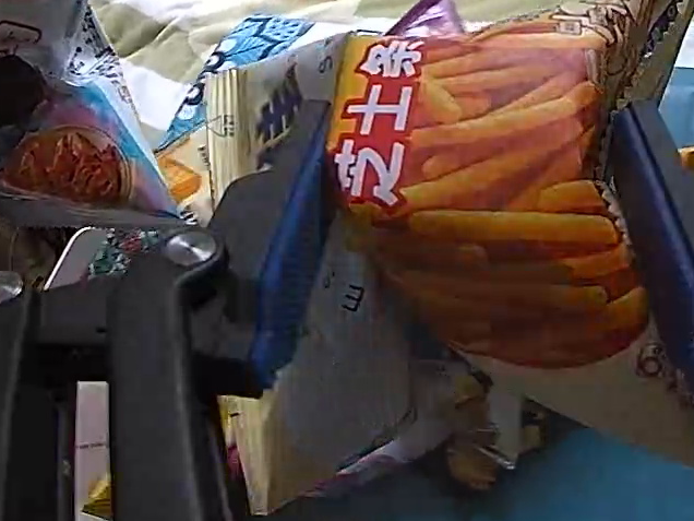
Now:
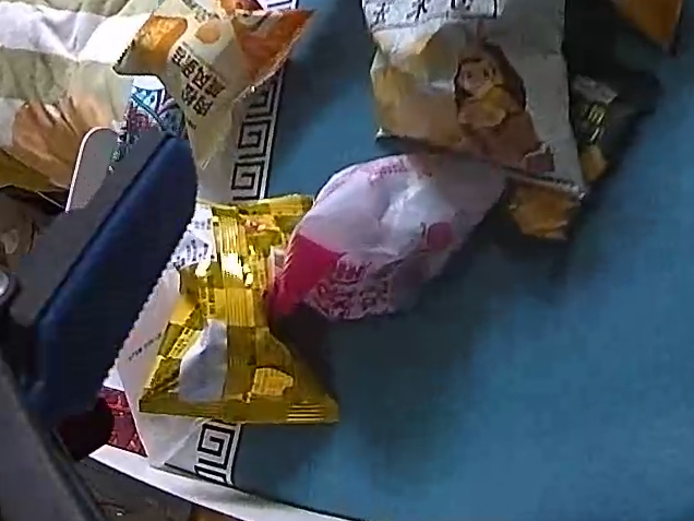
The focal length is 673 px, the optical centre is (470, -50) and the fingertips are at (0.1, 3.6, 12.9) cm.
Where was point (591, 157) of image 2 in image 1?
[530, 433]
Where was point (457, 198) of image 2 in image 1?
[407, 439]
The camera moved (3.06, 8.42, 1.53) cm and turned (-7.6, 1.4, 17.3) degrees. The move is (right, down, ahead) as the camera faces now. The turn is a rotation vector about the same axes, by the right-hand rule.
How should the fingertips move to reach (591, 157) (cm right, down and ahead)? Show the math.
Same point in image 1: (530, 433)
Lens distortion: too large to triangulate
Depth by eye ≈ 25.4 cm
Right of the camera ≈ 4.8 cm
Down from the camera ≈ 8.2 cm
From the fingertips = (right, down, depth) - fingertips = (4.8, 8.2, 25.4) - (0.1, 3.6, 12.9) = (4.7, 4.6, 12.5) cm
Would the fingertips close on that exact spot? no
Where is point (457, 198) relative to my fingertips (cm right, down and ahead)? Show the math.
Same point in image 1: (407, 439)
Lens distortion: too large to triangulate
Depth by eye ≈ 24.7 cm
Right of the camera ≈ -0.5 cm
Down from the camera ≈ 9.6 cm
From the fingertips = (right, down, depth) - fingertips = (-0.5, 9.6, 24.7) - (0.1, 3.6, 12.9) = (-0.6, 6.0, 11.8) cm
Would the fingertips close on that exact spot? no
